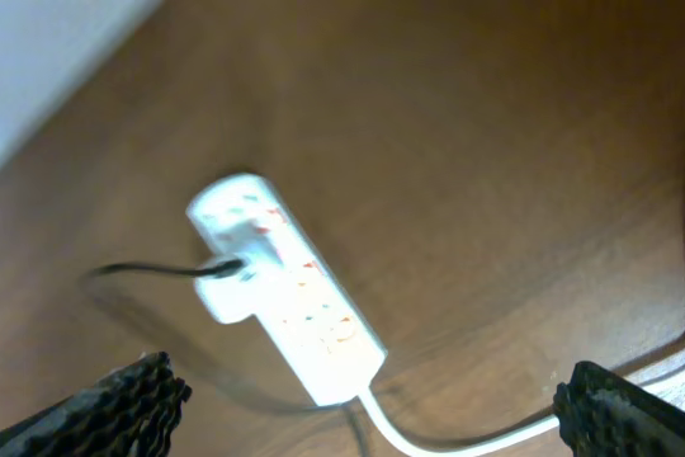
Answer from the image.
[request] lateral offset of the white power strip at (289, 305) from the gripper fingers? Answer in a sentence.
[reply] The lateral offset of the white power strip at (289, 305) from the gripper fingertips is 7.1 centimetres left.
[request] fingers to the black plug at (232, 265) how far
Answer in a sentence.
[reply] Measured at the fingertips, my distance to the black plug at (232, 265) is 24.2 centimetres.
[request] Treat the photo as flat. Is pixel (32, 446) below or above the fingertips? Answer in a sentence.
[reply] Pixel (32, 446) appears below the fingertips in the photo.
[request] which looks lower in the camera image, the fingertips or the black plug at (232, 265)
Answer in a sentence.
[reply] In the camera image, the fingertips appear lower than the black plug at (232, 265).
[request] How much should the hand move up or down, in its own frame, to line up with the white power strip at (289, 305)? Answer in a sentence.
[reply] In the tool frame, the vertical correction needed to align with the white power strip at (289, 305) is 12.7 centimetres down.
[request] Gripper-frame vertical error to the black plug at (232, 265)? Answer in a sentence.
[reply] For the arm to point straight at the black plug at (232, 265), its up/down shift in the gripper frame is 8.5 centimetres down.
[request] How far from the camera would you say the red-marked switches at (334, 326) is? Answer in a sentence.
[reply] From the lens, the red-marked switches at (334, 326) are about 33.1 centimetres away.
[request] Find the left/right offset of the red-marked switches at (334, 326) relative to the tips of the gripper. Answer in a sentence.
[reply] To line the gripper up with the red-marked switches at (334, 326), it needs to move 3.3 centimetres left.
